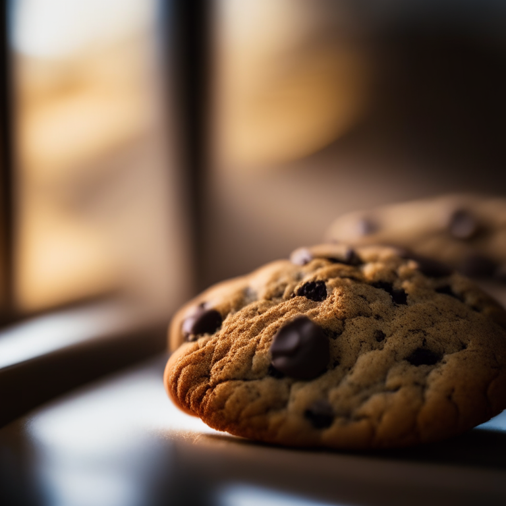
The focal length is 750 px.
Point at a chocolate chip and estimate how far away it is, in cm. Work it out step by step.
Position in the image: (300, 349)
Endpoints: (295, 319), (306, 379)
Size in pixels = sqrt((306 - 295)^2 + (379 - 319)^2) = 61 px
Physical size: about 1.2 cm
Depth = focal length * physical size / size in pixels = 750 * 1.2 / 61 = 14.8 cm
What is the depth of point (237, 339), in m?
0.158
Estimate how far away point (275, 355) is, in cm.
14.9
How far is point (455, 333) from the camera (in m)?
0.155
